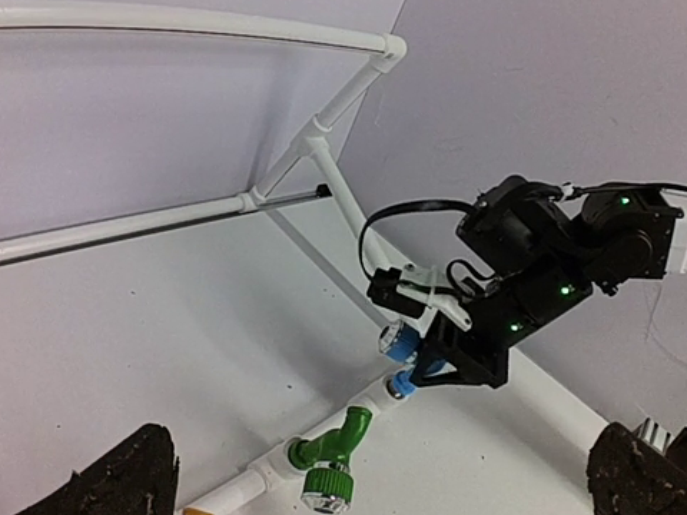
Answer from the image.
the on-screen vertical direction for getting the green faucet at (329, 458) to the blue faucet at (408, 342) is up
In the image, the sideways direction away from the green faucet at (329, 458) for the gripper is right.
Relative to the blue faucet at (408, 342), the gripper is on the left.
